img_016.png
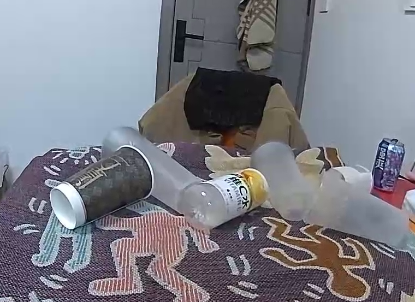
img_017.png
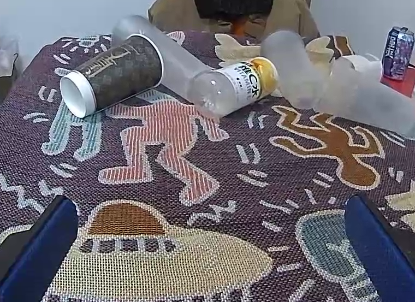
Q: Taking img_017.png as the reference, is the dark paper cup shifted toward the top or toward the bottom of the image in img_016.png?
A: Toward the bottom
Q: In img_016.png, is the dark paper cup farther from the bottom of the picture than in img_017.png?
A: No
